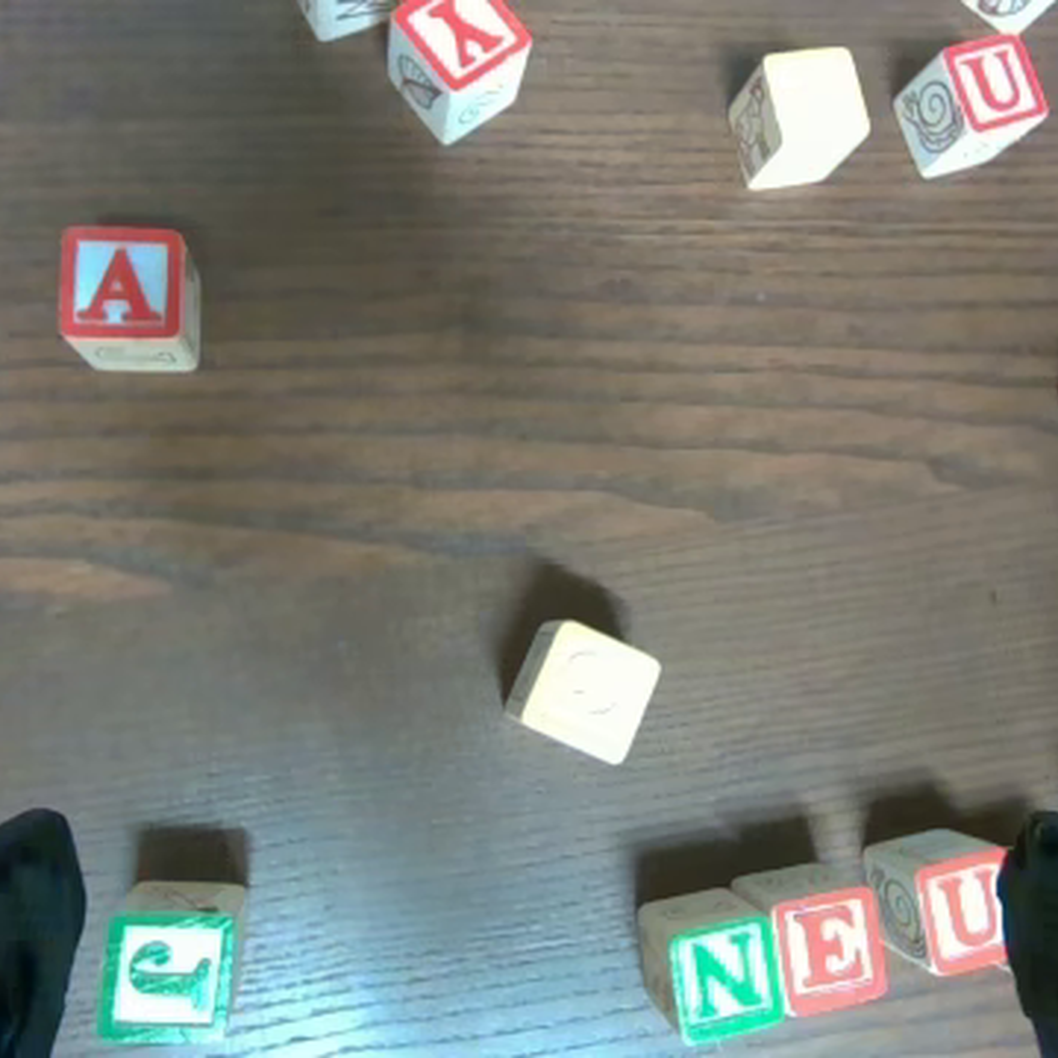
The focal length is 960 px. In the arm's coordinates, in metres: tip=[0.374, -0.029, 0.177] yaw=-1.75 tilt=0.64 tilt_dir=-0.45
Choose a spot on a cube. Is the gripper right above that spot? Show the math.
Cube: at (127, 295)
Spot straight below the gripper: (403, 743)
Offset right in the picture ≈ -0.075 m
Offset up in the picture ≈ 0.112 m
Picture right, in the arm's axes = (cos(yaw), sin(yaw)) = (cos(-1.75), sin(-1.75)) = (-0.178, -0.984)
Picture up, in the arm's axes = (-sin(yaw), cos(yaw)) = (0.984, -0.178)
Move = offset right × picture right + offset up × picture up = -0.075 × (-0.178, -0.984) + 0.112 × (0.984, -0.178) = (0.124, 0.054) m
Target = tip + move = (0.374, -0.029) + (0.124, 0.054) = (0.498, 0.025) m
Length of the move = √(0.124² + 0.054²) = 0.135 m
Lined up (within 0.02 m)? 0.135 ≥ 0.02, so no
